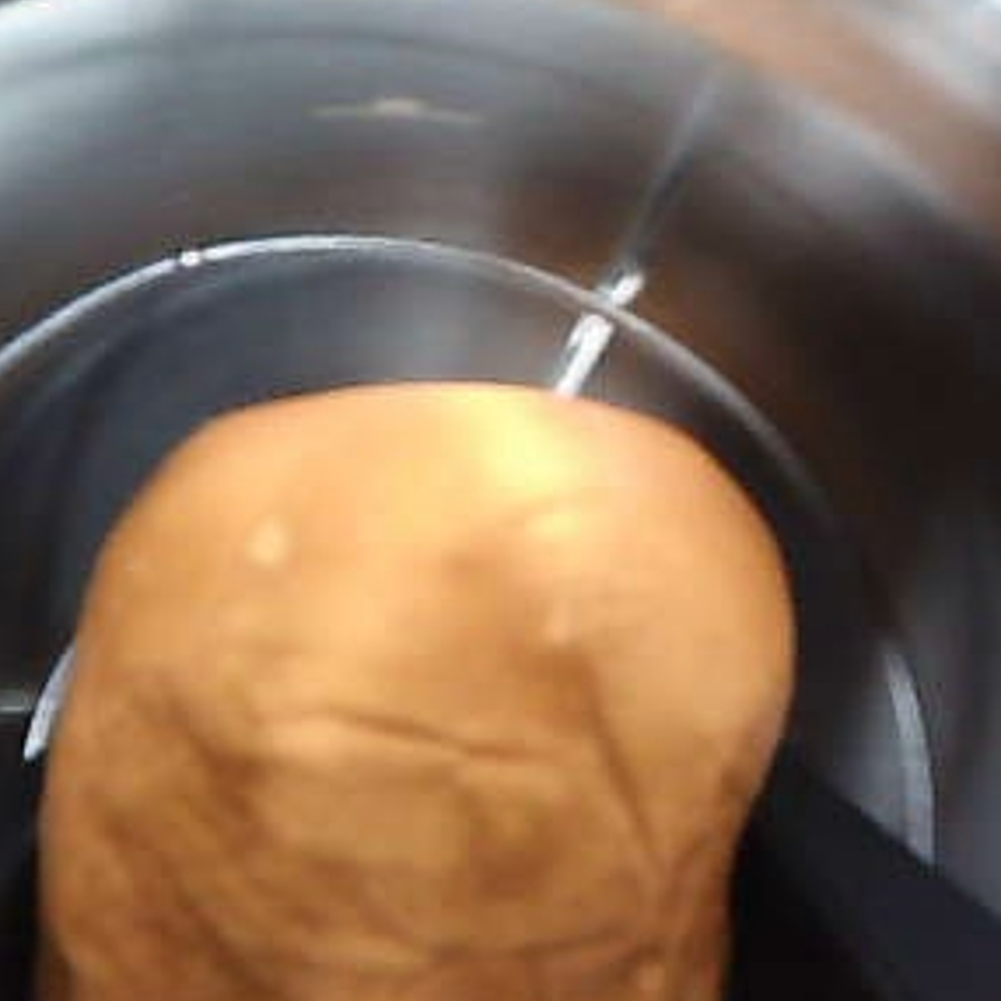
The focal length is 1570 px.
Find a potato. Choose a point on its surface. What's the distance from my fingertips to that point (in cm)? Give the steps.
Where the fingertips would meet: pixel (397, 776), depth ≈ 12.3 cm
Potato: pixel (411, 862), depth ≈ 8.8 cm
Ahead = object depth − fingertip depth = 8.8 − 12.3 = -3.5 cm
Right of the fingertips ≈ 0.0 cm
Down from the fingertips ≈ -0.4 cm
Total distance = √(ahead² + right² + down²) = √((-3.5)² + 0.0² + (-0.4)²) = 3.5 cm
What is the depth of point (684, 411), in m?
0.144
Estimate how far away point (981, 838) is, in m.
0.133
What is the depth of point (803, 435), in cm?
13.8
